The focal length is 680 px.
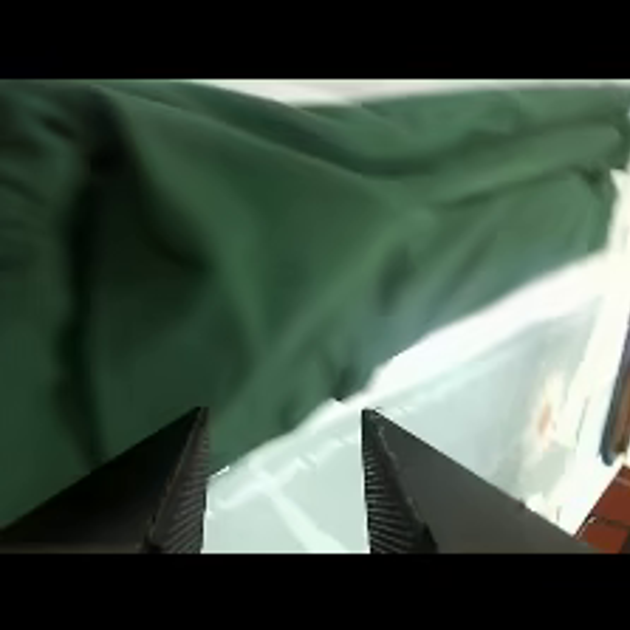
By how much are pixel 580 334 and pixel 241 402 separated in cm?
58.9

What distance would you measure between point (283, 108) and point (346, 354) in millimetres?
147

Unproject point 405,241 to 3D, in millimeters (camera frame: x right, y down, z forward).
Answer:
(51, -42, 387)

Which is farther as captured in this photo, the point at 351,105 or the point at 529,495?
the point at 529,495

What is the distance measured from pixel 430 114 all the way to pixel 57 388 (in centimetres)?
25.1

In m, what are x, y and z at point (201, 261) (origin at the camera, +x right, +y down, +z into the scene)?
(-0.044, -0.021, 0.263)

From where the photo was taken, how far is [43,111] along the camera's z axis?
0.201 meters

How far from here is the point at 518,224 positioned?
532 mm

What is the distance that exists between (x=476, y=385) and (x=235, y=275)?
0.330 m

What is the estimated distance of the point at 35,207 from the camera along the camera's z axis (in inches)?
8.12

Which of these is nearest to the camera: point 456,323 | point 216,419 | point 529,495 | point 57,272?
point 57,272

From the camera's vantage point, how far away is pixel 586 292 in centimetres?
75.5

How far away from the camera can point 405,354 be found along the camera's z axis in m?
0.441

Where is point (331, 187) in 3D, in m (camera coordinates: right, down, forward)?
(0.008, -0.059, 0.317)

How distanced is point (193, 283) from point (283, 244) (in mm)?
53

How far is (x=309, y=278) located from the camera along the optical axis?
322 millimetres

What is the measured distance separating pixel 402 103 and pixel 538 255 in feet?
0.941

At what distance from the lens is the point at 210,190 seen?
25.7cm

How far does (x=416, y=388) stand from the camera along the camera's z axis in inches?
18.38

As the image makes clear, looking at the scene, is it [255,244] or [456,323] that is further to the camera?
[456,323]

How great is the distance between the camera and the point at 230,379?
0.979 ft

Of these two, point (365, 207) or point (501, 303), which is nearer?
point (365, 207)

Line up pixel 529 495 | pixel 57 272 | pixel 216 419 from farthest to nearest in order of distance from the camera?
pixel 529 495
pixel 216 419
pixel 57 272
